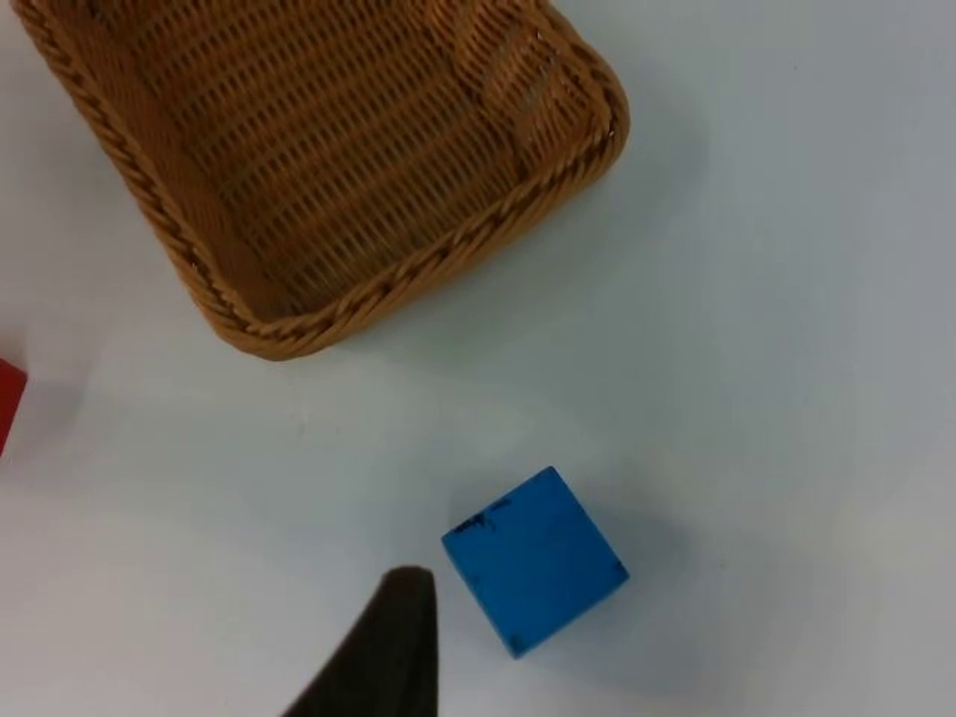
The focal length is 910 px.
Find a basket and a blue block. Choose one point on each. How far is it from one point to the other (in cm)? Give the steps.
Basket: at (323, 157), depth ≈ 42.4 cm
Blue block: at (532, 559), depth ≈ 32.6 cm
Gap across the image ≈ 19.1 cm
Depth gap = 42.4 - 32.6 = 9.8 cm
Straight-line distance = √(gap across the image² + depth gap²) = √(19.1² + 9.8²) = 21.5 cm
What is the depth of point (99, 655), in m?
0.369
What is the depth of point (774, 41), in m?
0.451
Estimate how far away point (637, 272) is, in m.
0.415
